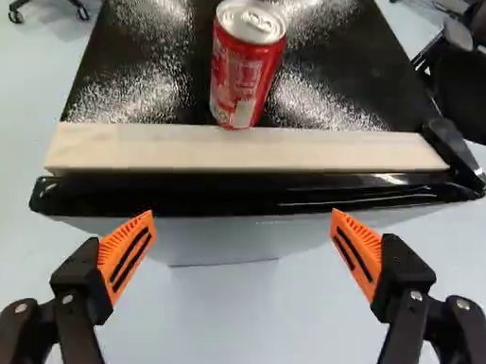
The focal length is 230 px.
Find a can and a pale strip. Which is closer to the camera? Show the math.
Can: pixel (249, 26), depth: about 16.0 cm
Pale strip: pixel (80, 146), depth: about 19.7 cm
Compare the depths: 16.0 < 19.7
Answer: can
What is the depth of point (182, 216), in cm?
20.5
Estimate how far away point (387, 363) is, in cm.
8.0
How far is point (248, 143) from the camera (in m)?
0.231
